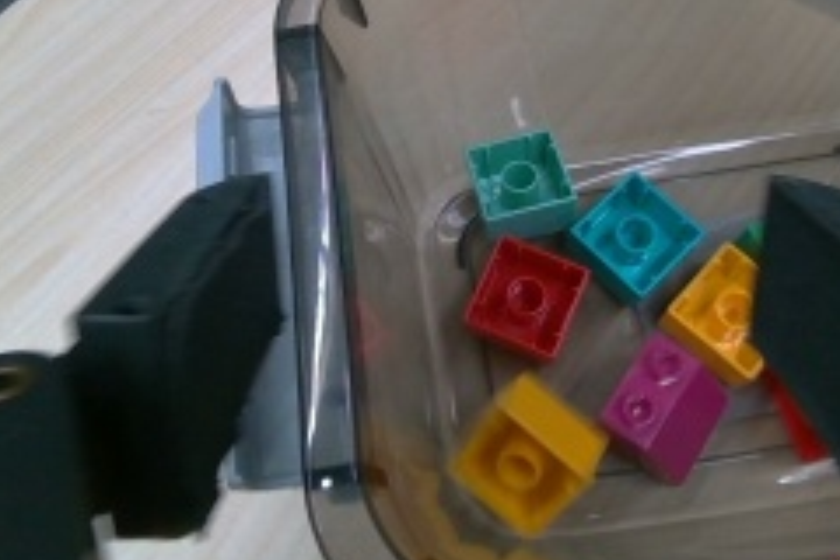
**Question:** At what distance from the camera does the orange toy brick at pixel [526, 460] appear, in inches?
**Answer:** About 8.8 inches

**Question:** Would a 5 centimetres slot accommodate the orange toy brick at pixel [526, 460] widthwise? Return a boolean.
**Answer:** True

